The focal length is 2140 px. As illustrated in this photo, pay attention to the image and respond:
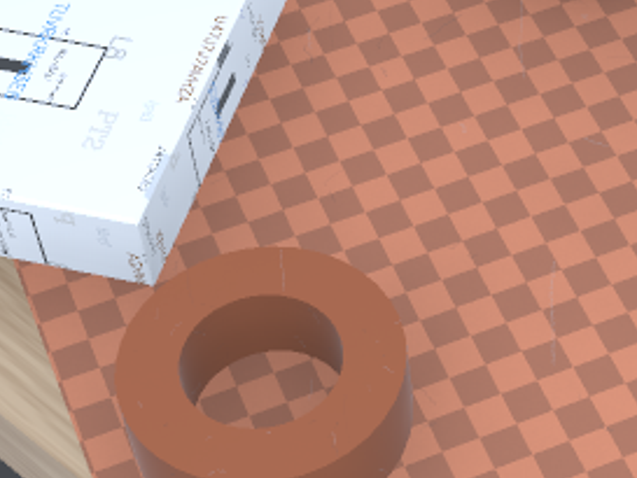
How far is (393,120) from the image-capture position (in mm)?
481

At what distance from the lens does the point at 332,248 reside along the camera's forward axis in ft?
1.509

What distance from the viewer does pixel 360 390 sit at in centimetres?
41.3

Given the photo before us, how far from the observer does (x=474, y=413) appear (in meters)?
0.429

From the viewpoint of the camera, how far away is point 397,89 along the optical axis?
48.7cm
